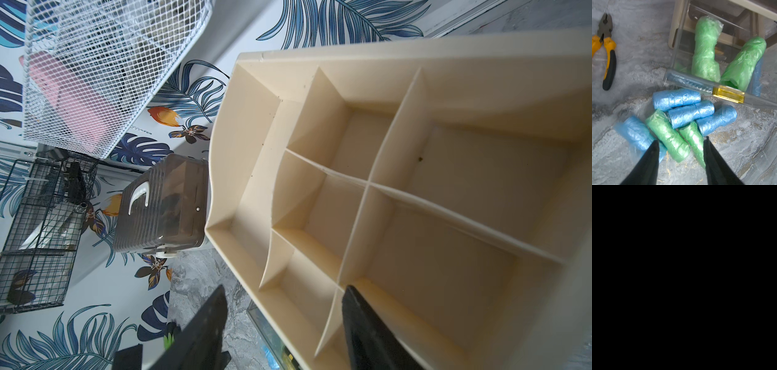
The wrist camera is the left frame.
Aim at the organizer seen at (417,54) image vertical direction - Up
the organizer seen at (417,54) left or right of hand - Right
the organizer seen at (417,54) range from camera - 3.2 inches
